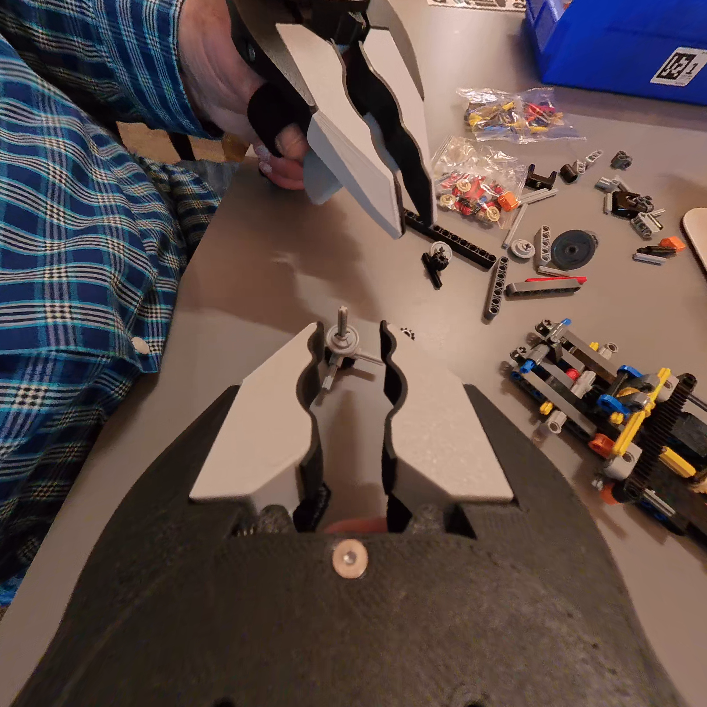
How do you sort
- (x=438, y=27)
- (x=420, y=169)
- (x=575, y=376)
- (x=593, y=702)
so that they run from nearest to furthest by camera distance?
(x=593, y=702)
(x=420, y=169)
(x=575, y=376)
(x=438, y=27)

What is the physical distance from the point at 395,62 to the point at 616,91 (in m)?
0.377

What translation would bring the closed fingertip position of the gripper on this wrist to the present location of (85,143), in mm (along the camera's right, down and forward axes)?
(-144, -98, 7)

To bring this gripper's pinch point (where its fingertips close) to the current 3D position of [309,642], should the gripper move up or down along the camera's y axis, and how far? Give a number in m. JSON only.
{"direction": "down", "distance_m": 0.055}

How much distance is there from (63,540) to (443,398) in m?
0.188

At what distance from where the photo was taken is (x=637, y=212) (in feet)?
0.844

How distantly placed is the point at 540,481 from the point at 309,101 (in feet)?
0.536

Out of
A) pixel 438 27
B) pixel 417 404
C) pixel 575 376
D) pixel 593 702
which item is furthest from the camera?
pixel 438 27

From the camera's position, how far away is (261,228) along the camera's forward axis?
0.232m

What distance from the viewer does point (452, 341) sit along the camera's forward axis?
0.200 m

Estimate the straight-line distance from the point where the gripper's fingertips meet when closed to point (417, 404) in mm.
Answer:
75

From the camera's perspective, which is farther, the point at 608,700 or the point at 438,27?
the point at 438,27

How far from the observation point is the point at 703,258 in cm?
24.2

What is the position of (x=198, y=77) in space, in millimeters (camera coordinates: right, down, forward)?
(-97, -173, 185)

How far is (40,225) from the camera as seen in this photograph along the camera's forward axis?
126 millimetres

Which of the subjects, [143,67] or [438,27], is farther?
[438,27]

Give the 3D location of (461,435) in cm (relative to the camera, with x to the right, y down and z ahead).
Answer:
(2.8, 2.1, 7.7)

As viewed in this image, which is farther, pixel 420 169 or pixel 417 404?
pixel 420 169

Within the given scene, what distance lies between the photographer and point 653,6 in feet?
0.920

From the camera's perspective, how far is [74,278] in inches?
4.84

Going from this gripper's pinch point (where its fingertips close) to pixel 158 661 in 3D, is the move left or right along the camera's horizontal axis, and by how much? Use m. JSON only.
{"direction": "left", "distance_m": 0.026}

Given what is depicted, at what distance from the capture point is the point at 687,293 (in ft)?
0.756

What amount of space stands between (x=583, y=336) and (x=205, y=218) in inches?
13.33

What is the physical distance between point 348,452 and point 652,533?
0.168 m

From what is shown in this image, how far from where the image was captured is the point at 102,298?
126 millimetres

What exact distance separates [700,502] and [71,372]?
1.000 feet

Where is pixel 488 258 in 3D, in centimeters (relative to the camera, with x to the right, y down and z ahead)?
(10.2, -7.2, 22.3)
